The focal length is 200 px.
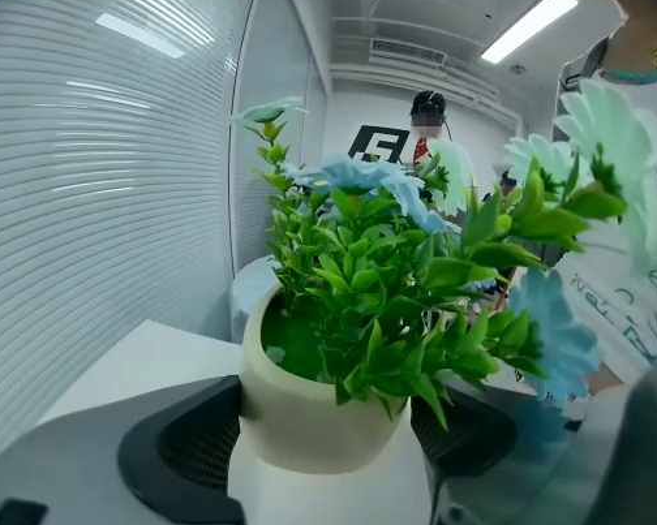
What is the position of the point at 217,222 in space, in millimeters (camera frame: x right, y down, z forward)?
(-456, -172, 745)

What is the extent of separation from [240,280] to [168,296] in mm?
268

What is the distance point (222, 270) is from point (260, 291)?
0.29 metres

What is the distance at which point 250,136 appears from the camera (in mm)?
858

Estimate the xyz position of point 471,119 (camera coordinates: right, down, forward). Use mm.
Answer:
(2206, -2290, 2336)

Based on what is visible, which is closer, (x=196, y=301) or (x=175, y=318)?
(x=175, y=318)

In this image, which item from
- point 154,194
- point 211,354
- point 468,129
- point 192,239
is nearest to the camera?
point 211,354

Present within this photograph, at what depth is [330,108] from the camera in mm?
2563

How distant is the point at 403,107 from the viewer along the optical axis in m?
2.47

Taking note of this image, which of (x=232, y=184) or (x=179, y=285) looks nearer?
(x=179, y=285)

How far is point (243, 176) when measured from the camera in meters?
0.87

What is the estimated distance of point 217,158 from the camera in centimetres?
66.5

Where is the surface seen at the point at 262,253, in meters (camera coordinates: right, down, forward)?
(-0.422, -0.062, 1.230)

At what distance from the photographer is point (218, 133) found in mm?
634

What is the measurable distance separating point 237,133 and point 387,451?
3.642 ft

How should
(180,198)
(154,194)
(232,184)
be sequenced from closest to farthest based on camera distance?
(154,194) < (180,198) < (232,184)

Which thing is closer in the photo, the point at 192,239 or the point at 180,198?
the point at 180,198

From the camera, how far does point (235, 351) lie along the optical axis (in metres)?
0.34

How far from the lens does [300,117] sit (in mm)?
1508

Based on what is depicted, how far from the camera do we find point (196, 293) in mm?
662

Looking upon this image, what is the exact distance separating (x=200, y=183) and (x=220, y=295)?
19.17 inches

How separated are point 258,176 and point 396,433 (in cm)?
119.1

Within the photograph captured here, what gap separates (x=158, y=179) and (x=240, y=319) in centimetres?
48.5
